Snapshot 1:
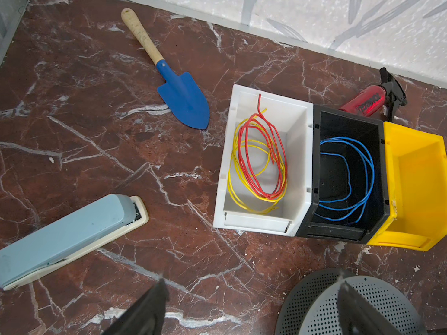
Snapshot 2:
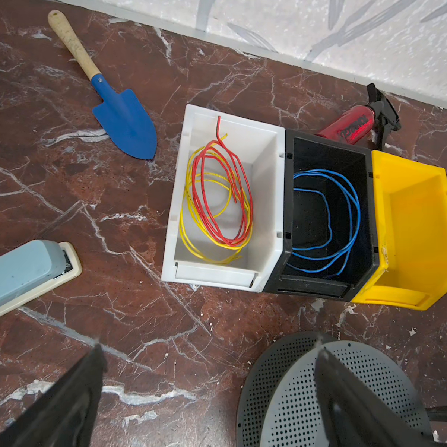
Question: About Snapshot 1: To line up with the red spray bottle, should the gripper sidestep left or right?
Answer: right

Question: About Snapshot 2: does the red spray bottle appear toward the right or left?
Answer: right

